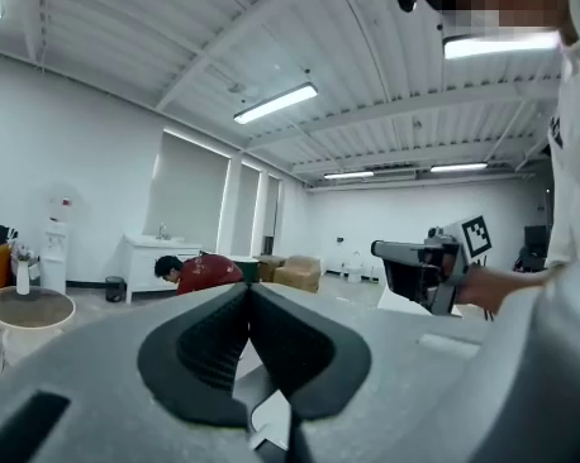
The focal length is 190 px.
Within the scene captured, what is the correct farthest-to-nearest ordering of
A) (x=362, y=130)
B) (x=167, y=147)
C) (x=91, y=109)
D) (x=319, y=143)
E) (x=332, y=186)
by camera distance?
(x=332, y=186) > (x=319, y=143) > (x=362, y=130) > (x=167, y=147) > (x=91, y=109)

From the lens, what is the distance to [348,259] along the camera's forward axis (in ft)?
18.37

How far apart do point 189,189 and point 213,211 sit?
0.70m

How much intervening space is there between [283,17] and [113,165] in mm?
2763

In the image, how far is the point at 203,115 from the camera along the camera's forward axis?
2.62m

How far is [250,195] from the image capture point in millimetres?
4407

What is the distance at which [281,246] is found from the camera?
583.7 centimetres

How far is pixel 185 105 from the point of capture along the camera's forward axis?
2.28 meters

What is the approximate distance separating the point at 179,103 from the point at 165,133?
566mm

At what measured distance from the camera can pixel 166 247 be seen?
7.390 ft

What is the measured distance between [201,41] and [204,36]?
77mm

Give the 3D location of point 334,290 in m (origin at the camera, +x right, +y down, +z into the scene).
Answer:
(1.005, 1.310, 4.352)

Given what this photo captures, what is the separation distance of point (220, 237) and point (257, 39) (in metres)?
3.37

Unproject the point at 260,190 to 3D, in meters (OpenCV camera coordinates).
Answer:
(-0.722, -1.013, 4.615)

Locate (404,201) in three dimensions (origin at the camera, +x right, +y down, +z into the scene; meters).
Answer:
(3.082, -0.684, 4.909)

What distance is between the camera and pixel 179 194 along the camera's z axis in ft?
9.30

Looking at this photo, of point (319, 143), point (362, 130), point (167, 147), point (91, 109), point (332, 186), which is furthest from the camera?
point (332, 186)

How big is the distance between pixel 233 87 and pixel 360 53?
1385 mm

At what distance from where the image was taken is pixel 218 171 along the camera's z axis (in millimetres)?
3487

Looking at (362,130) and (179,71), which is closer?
(179,71)

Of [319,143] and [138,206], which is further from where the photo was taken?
[319,143]

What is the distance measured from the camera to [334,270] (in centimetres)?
576.6

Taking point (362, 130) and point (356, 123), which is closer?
point (356, 123)
